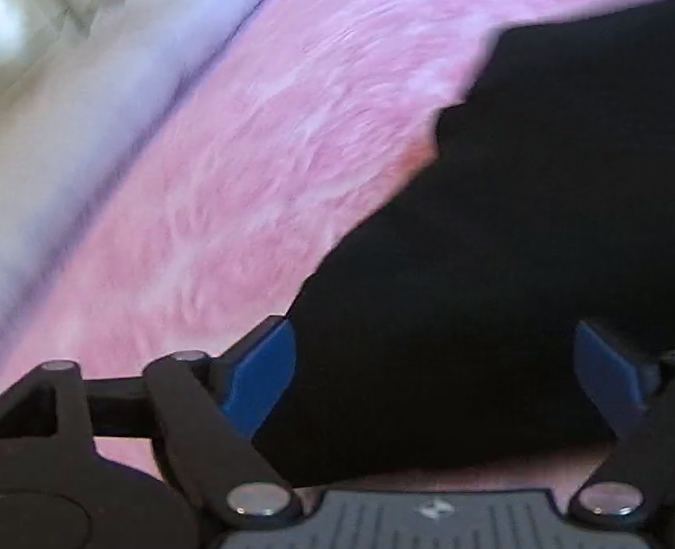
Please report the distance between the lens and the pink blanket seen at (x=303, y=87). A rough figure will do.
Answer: 60 centimeters
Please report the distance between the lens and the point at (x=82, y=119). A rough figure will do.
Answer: 79 centimeters
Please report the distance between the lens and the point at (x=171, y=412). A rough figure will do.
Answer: 9 centimeters
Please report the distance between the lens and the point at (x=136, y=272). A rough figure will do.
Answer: 55 centimeters
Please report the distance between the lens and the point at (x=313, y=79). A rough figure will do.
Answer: 59 centimeters
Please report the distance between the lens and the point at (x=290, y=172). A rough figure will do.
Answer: 49 centimeters
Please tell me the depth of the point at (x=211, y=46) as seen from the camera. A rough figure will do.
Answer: 92 centimeters
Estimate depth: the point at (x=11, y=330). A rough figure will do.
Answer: 67 centimeters
